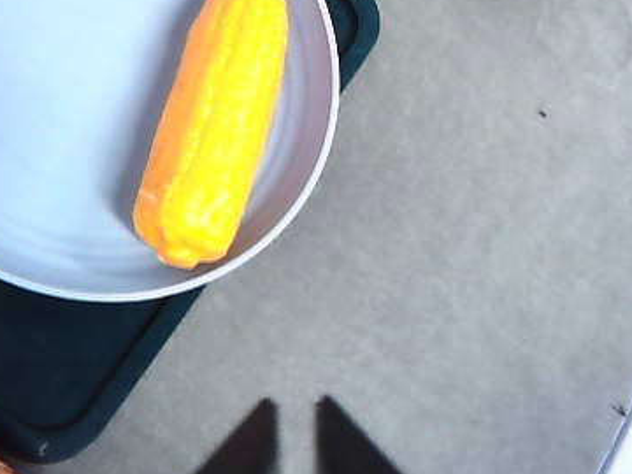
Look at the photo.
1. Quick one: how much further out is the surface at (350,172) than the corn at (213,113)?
About 3 inches further away.
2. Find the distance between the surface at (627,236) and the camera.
17 inches or so.
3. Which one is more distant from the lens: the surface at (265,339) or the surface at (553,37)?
The farther one is the surface at (553,37).
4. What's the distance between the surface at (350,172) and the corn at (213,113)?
They're about 4 inches apart.
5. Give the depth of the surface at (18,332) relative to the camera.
I'd estimate 13 inches.
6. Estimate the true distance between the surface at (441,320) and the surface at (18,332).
My estimate is 8 inches.
